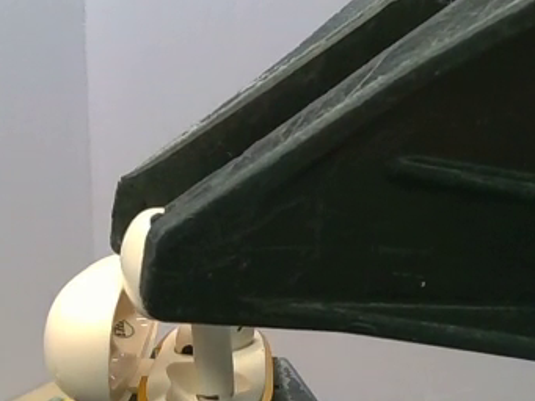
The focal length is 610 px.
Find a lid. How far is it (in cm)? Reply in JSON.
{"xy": [99, 339], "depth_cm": 10.2}
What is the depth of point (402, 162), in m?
0.080
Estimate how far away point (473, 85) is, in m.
0.079
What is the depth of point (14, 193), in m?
0.783
